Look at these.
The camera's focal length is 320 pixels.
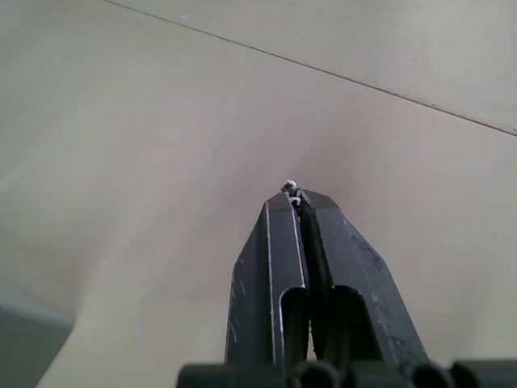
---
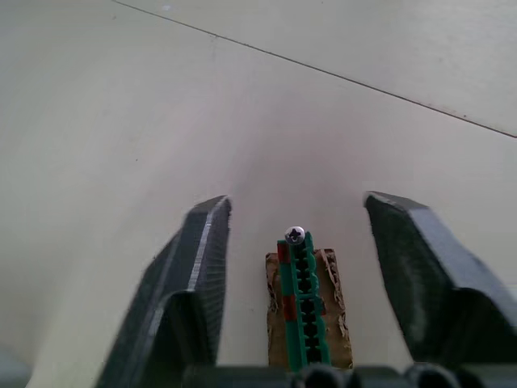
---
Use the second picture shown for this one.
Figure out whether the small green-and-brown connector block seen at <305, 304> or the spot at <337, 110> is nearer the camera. the small green-and-brown connector block seen at <305, 304>
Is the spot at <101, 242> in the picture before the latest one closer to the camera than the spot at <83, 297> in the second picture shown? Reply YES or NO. NO
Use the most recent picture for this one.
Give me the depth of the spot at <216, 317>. ~80 mm
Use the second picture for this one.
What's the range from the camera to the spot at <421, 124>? ~134 mm
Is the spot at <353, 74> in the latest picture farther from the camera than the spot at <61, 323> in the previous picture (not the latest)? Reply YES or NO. YES
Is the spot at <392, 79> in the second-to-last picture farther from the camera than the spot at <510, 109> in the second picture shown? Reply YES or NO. YES
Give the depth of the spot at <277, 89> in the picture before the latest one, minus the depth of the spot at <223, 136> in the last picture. 37 mm
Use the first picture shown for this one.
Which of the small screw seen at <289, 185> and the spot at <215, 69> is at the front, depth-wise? the small screw seen at <289, 185>
